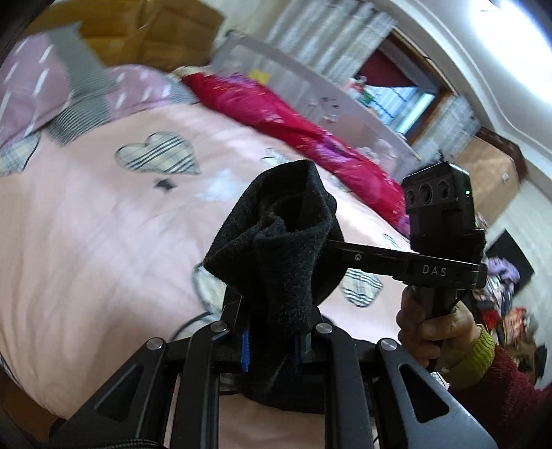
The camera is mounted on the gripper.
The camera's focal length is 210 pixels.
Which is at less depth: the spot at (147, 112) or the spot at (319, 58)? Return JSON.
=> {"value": "spot at (147, 112)"}
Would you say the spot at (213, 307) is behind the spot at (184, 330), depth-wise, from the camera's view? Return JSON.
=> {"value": true}
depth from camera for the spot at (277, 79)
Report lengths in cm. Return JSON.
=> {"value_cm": 131.7}
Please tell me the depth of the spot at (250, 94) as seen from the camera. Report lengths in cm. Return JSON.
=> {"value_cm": 82.7}
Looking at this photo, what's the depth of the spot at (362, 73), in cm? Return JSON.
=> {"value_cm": 202.5}
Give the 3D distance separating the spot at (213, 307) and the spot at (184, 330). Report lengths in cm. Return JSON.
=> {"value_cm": 5.4}
